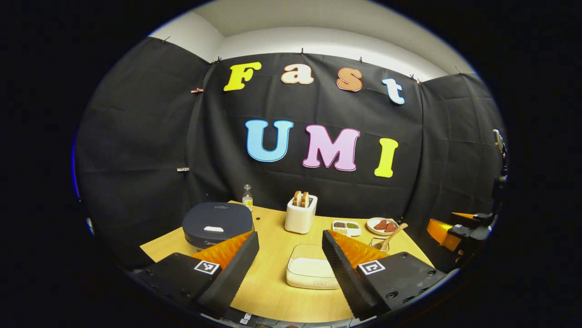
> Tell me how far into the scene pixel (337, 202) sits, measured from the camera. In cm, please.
Looking through the camera, pixel (337, 202) is about 91.1 cm away.
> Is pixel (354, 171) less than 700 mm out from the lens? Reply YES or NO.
NO
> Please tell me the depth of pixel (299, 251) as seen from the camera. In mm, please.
The z-distance from the camera to pixel (299, 251) is 419 mm.
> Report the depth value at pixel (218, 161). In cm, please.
In this image, the depth of pixel (218, 161) is roughly 96.3 cm.
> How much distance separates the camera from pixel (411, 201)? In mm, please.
From the lens, pixel (411, 201) is about 815 mm away.
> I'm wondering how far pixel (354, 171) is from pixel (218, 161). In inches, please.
The 3D distance between pixel (218, 161) and pixel (354, 171) comes to 37.6 in.
